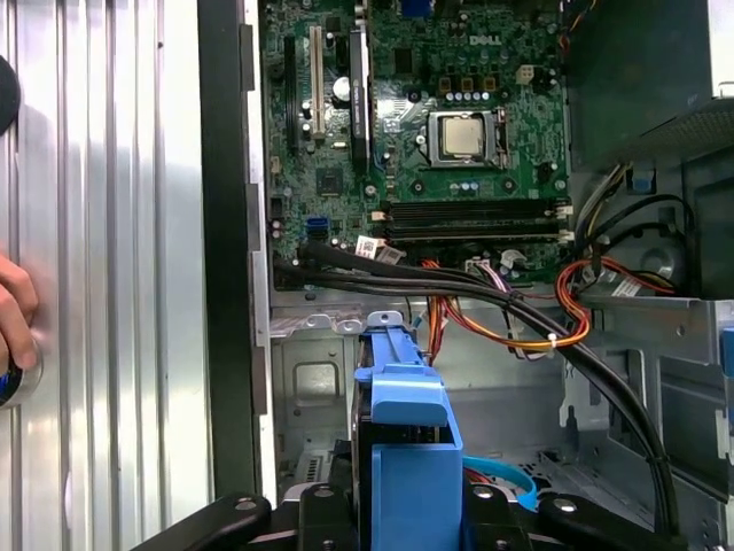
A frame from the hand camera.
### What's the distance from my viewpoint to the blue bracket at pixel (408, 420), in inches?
~4.0 inches

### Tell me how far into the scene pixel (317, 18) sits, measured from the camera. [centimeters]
~36.5 centimeters

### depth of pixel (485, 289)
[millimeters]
~305 millimeters

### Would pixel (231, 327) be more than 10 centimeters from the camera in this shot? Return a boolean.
True

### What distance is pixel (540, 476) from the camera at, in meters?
~0.347 meters

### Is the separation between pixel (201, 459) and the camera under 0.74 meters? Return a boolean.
True

